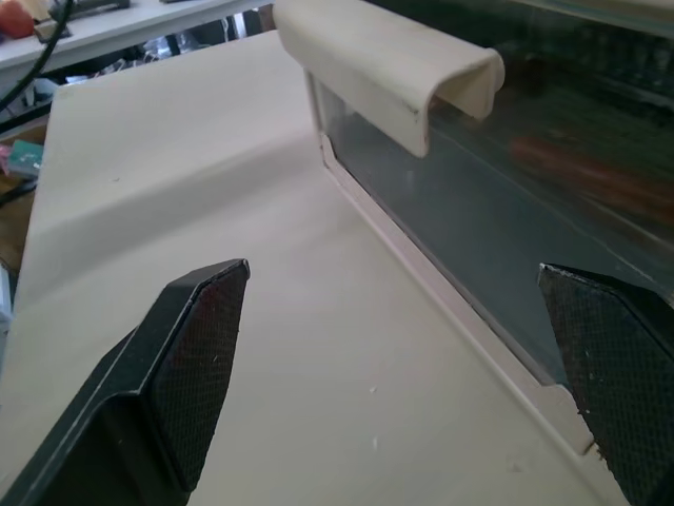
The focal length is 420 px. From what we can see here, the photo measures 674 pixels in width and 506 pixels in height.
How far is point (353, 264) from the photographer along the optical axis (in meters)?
0.284

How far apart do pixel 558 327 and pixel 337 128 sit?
23.7 cm

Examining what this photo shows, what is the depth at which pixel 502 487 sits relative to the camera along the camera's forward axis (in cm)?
17.6

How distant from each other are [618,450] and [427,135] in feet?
0.292

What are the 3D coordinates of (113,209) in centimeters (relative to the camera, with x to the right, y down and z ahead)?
(-20.4, -4.1, 38.4)

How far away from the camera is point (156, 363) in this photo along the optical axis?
2.38 inches

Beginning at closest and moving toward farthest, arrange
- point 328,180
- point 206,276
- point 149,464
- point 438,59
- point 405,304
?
point 149,464, point 206,276, point 438,59, point 405,304, point 328,180

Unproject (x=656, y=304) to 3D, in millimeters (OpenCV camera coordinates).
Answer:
(56, 9, 71)

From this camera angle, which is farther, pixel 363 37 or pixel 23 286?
pixel 23 286

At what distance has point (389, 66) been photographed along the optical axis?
0.428ft

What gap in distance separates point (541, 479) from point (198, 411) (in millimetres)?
169

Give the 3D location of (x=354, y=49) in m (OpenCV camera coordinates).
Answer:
(0.008, -0.073, 0.147)

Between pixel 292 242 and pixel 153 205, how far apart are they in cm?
15.5

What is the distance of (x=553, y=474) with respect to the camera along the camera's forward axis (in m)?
0.176

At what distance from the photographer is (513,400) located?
0.202 meters

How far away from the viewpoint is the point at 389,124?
0.139 metres

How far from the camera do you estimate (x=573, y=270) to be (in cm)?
9.0

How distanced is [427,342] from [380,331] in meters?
0.027

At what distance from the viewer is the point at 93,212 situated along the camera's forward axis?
0.386 meters

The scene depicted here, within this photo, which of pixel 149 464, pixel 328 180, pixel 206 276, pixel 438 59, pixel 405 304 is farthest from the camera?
pixel 328 180

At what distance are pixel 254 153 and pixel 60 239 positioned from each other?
0.630 feet

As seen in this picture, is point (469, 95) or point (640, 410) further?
point (469, 95)

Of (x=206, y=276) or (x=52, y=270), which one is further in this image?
(x=52, y=270)
